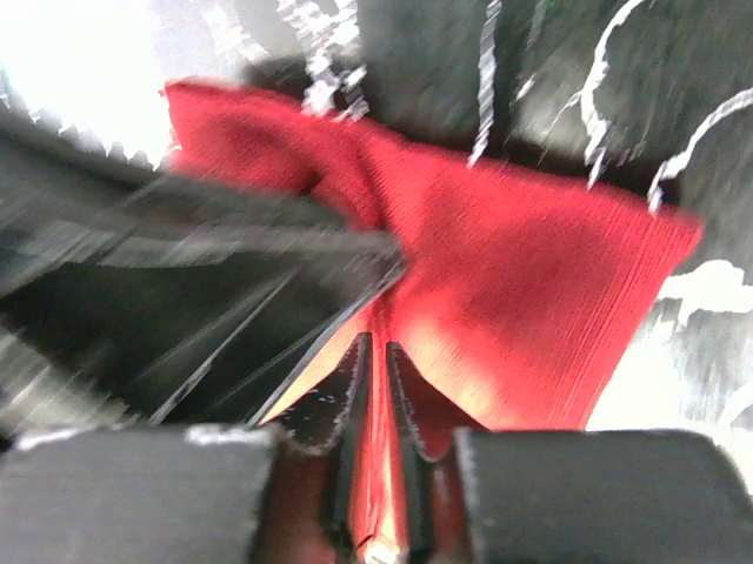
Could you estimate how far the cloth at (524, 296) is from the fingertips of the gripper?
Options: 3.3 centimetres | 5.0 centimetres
5.0 centimetres
